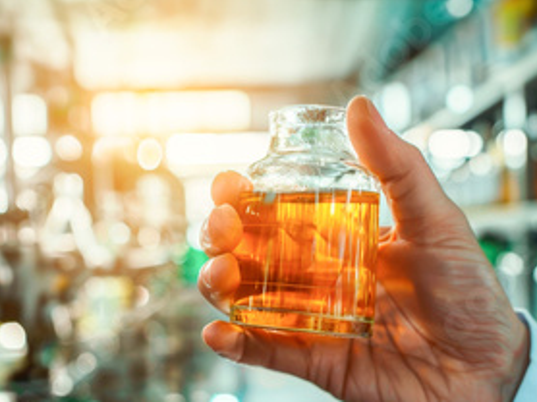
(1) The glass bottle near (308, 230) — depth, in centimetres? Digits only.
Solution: 35.8
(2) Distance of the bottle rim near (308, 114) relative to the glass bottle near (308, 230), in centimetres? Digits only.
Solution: 4.5
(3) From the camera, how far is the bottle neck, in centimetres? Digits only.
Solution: 38.9
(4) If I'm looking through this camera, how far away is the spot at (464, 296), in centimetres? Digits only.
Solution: 42.3
